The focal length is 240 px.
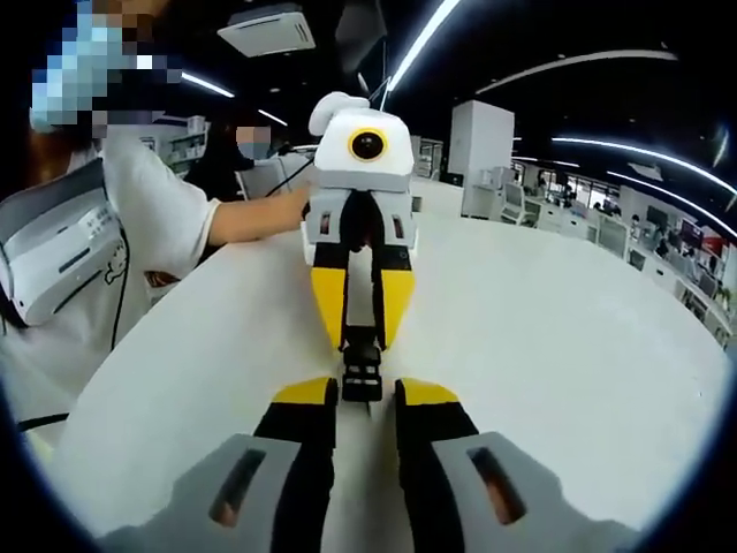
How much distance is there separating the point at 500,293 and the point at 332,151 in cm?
23.7

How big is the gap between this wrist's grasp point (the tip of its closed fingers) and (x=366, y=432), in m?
0.035

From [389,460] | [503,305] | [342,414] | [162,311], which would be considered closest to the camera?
[389,460]

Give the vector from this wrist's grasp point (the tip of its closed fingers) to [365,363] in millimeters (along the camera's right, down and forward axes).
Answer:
(-13, -4, 9)

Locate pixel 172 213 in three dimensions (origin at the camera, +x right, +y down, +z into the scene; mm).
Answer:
(-288, -92, 263)

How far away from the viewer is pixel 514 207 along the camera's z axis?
281.1cm

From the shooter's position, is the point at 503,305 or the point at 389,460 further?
the point at 503,305

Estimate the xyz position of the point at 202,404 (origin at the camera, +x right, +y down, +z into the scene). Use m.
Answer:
(-0.100, 0.078, 0.105)

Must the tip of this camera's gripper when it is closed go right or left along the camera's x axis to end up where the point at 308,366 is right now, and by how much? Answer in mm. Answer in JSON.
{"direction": "left", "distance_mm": 51}

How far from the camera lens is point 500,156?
3.985 meters

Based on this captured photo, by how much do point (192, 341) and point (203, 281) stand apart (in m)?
0.111

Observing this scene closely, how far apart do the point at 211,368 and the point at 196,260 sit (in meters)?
0.259

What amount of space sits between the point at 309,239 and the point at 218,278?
0.489ft

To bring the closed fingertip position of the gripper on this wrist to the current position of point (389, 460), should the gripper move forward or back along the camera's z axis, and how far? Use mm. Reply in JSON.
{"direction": "back", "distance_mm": 34}

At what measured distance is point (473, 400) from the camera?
128 mm

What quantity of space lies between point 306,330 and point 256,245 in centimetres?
22.7

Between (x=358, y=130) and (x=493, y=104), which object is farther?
(x=493, y=104)

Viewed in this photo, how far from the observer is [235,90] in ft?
10.796

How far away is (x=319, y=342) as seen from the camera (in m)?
0.172

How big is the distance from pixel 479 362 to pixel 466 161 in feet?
16.459

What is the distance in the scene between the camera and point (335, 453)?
9.6 centimetres

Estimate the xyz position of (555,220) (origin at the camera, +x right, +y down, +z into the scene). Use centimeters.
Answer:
(213.6, -63.0, 210.2)

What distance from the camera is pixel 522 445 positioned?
0.092 meters

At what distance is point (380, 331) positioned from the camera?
6.32 inches

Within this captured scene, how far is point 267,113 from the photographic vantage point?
4.379m

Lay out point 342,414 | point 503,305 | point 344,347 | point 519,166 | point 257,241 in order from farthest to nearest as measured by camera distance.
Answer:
1. point 519,166
2. point 257,241
3. point 503,305
4. point 344,347
5. point 342,414

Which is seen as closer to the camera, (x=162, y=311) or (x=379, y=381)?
(x=379, y=381)
